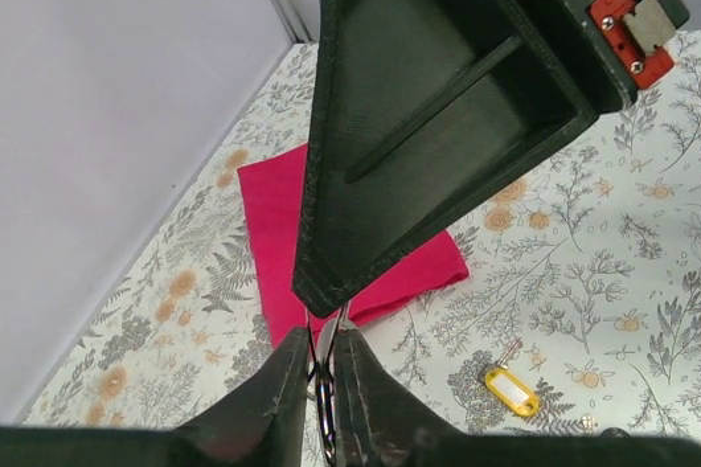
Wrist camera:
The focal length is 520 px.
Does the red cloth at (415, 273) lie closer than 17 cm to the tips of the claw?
Nope
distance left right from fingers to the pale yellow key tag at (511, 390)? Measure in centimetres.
15 cm to the right
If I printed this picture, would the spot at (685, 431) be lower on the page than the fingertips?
Yep
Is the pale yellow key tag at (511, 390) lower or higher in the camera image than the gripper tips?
Lower
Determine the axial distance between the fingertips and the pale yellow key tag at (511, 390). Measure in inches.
Around 5 in
